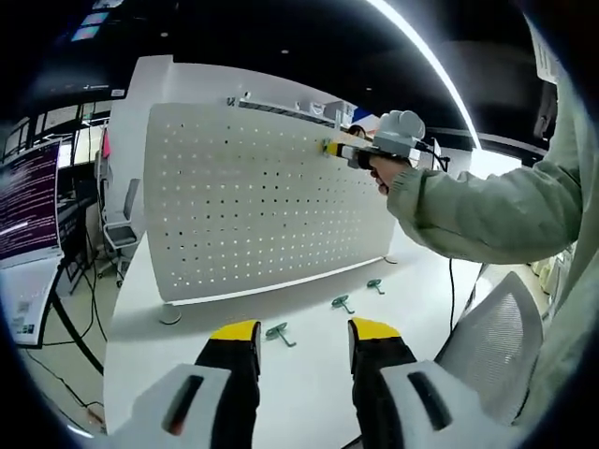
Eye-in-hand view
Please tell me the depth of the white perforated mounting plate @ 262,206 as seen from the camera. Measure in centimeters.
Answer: 36.7 centimeters
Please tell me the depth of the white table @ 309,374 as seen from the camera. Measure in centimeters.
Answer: 23.2 centimeters
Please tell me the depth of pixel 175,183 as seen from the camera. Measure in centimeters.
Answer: 26.7 centimeters
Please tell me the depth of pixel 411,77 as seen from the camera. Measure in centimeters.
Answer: 210.7 centimeters
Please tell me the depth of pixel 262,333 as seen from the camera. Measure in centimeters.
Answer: 30.6 centimeters
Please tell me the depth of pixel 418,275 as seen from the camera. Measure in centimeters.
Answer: 56.6 centimeters
